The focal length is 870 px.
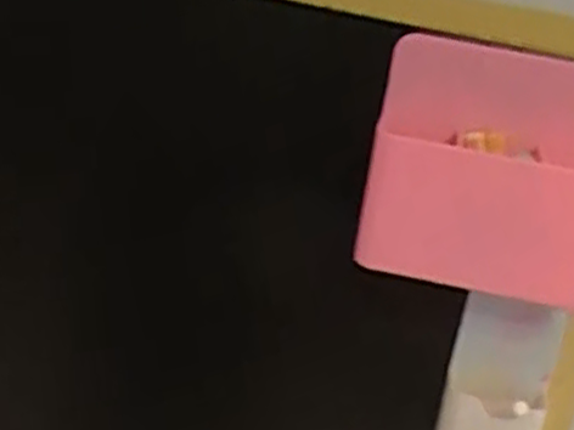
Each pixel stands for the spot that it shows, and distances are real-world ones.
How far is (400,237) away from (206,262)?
0.497ft

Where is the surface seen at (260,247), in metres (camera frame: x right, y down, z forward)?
(-0.016, 0.020, 0.543)

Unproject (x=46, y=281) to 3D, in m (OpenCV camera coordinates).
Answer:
(-0.140, 0.039, 0.517)

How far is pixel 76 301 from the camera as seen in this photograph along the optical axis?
546mm

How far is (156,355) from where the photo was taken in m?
0.606

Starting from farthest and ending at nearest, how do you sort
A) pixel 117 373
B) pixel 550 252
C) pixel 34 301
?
pixel 117 373
pixel 34 301
pixel 550 252

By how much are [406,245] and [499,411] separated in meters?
0.114

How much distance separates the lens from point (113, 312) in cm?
55.5

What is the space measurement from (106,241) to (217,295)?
0.353 ft

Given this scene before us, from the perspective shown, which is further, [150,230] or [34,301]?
[34,301]

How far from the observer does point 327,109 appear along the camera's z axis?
1.517 feet

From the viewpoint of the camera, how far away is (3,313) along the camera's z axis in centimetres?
56.4

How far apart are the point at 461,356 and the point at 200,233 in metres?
0.165

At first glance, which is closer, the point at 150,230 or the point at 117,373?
the point at 150,230

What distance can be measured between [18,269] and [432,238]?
9.49 inches

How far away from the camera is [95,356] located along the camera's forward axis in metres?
0.596

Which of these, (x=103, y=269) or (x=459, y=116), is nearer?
(x=459, y=116)

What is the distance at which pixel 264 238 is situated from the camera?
53.8 centimetres

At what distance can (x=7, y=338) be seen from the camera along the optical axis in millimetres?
590

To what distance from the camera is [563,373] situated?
0.485 metres

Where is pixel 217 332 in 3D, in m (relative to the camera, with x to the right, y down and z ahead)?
(-0.048, 0.080, 0.600)

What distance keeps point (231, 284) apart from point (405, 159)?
0.197 meters

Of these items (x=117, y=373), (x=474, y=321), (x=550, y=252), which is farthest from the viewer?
(x=117, y=373)
